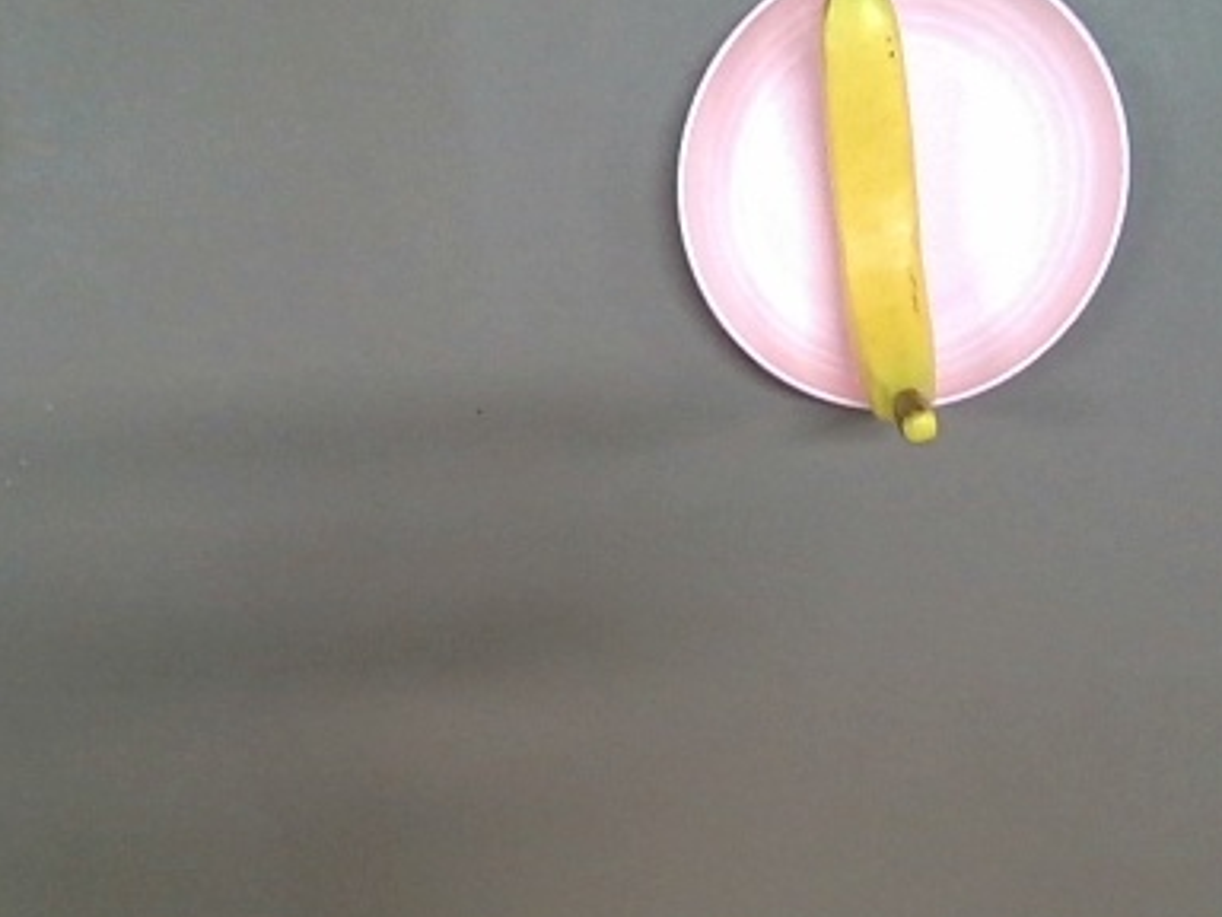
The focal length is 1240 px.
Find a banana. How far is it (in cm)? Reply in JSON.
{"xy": [863, 39], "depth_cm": 50.7}
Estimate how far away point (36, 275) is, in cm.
58.7
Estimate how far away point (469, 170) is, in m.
0.567
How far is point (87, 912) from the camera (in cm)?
68.3
